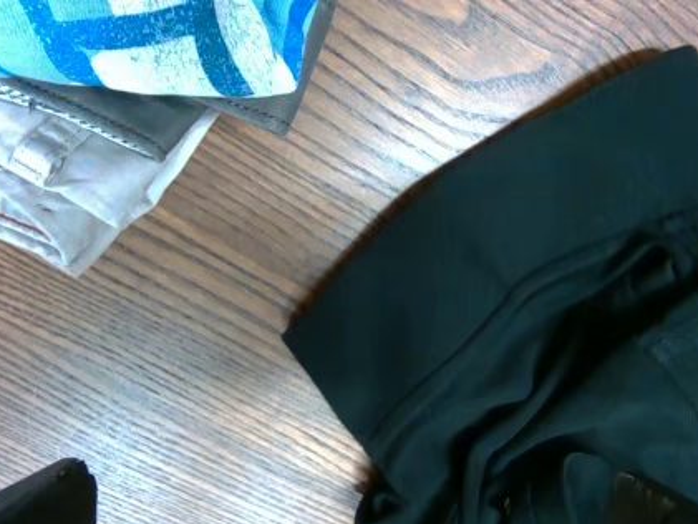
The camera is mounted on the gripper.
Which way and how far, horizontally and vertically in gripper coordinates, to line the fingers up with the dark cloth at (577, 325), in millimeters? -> Shift 90 mm right and 31 mm down.
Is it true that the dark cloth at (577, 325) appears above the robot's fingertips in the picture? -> Yes.
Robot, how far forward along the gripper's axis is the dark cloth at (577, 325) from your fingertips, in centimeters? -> It's 12 cm.
